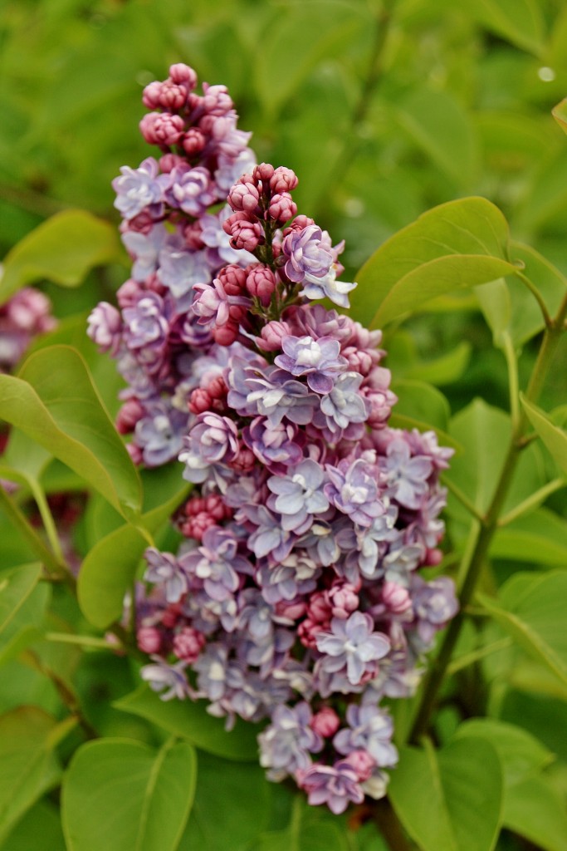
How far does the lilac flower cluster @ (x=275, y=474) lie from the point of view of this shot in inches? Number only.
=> 15.5
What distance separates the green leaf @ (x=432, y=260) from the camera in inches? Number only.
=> 15.6
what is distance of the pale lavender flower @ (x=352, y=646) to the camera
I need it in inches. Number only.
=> 16.0
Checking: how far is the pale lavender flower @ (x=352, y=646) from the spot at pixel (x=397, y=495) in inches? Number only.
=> 1.7
